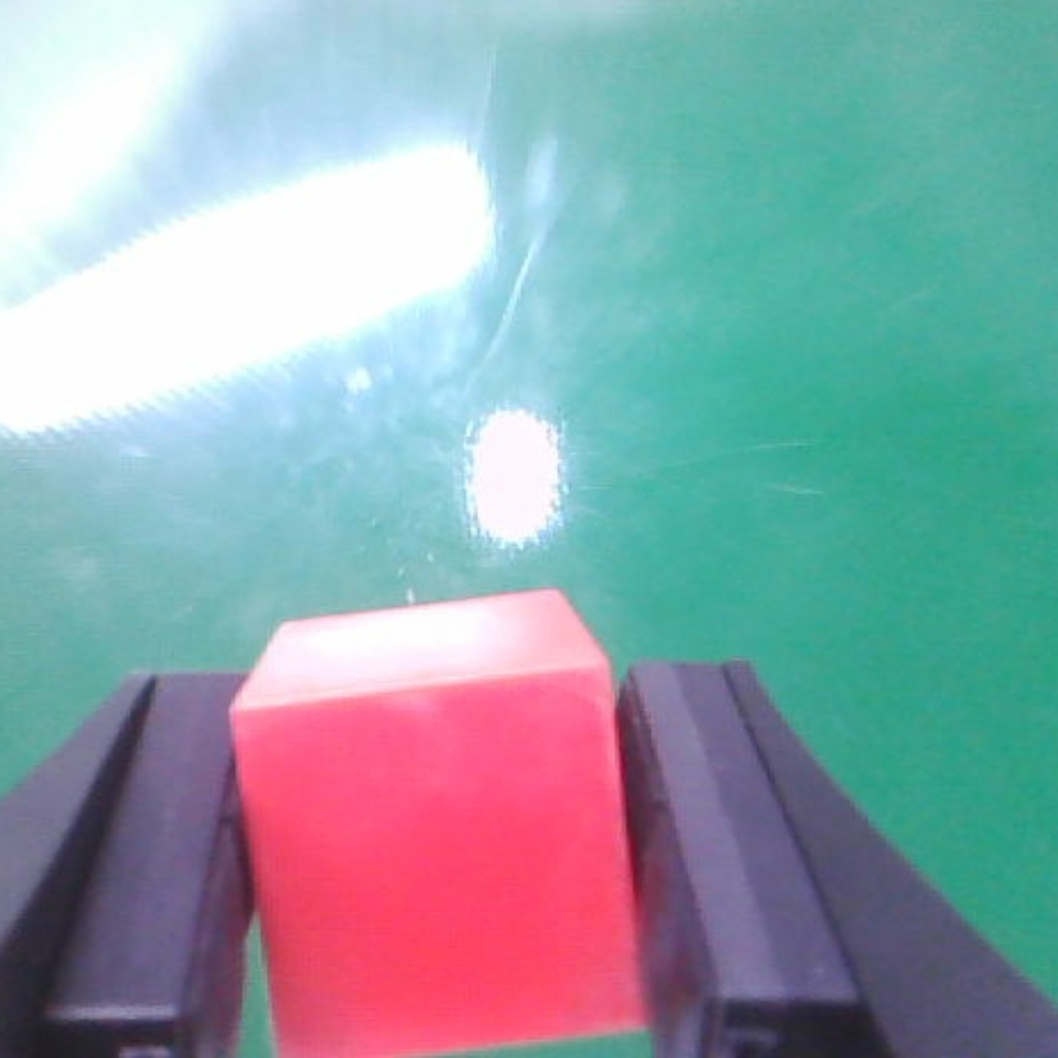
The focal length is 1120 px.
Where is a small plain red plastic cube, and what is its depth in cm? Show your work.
Pixel: (428, 750)
Opposite edges: (250, 849), (622, 806)
Size in the image = sqrt((622 - 250)^2 + (849 - 806)^2) = 374 px
True size ≈ 3.4 cm
Depth = focal length * true size / size in the image = 1120 * 3.4 / 374 = 10.2 cm
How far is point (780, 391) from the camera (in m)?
0.389
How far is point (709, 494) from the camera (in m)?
0.375
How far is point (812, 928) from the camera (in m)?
0.077
